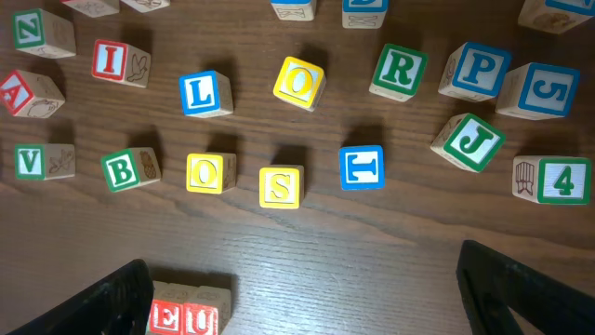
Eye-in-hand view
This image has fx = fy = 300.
If the photo were cut vertically halfway between the yellow cube at (300, 84) and the wooden cube at (44, 161), would the wooden cube at (44, 161) be on the left or right piece?
Options: left | right
left

Filling the blank in 'the wooden cube at (44, 161) is to the ___ of the yellow cube at (300, 84)', which word makes it true, right or left?
Options: right | left
left

Is the gripper's left side, from the camera's view, the side facing the wooden block at (468, 143)?
Options: no | yes
no

Reading the image from its top edge downward, does the wooden block at (468, 143) come after the yellow cube at (300, 84)?
Options: no | yes
yes

